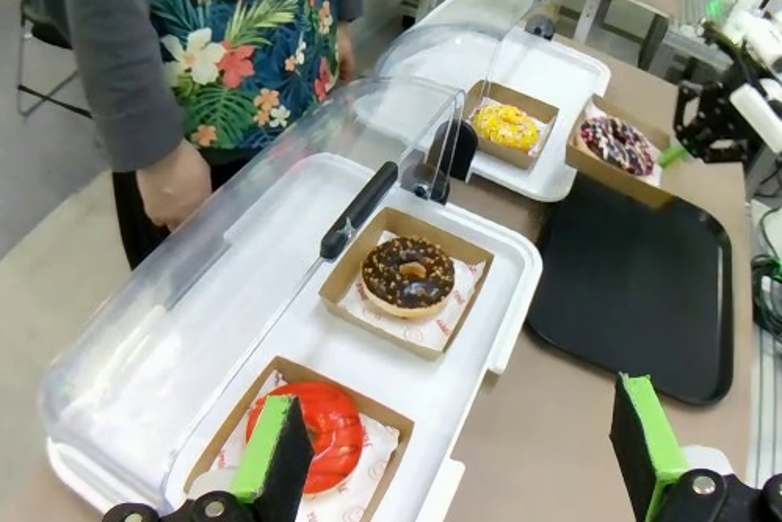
Give me the range from the camera to the brown cardboard dish at <475, 256>.
A) 60.2 cm
B) 126.2 cm
A

Please check if the dark chocolate donut at <408, 271>'s width goes beyond 6 cm.
A) Yes
B) No
A

What is the distance between the black tray at <635, 295> and the brown cardboard dish at <475, 256>, measured point to point?
A) 14.1 cm
B) 20.5 cm
B

